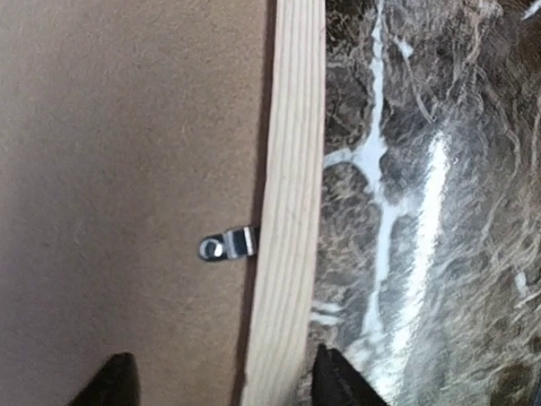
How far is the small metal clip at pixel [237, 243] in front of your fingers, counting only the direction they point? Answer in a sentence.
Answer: Along the gripper's pointing direction, the small metal clip at pixel [237, 243] lies ahead of the fingertips by 2.6 centimetres.
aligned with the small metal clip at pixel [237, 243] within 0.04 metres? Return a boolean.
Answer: true
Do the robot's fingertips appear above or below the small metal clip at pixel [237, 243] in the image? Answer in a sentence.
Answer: In the image, the robot's fingertips are below the small metal clip at pixel [237, 243].
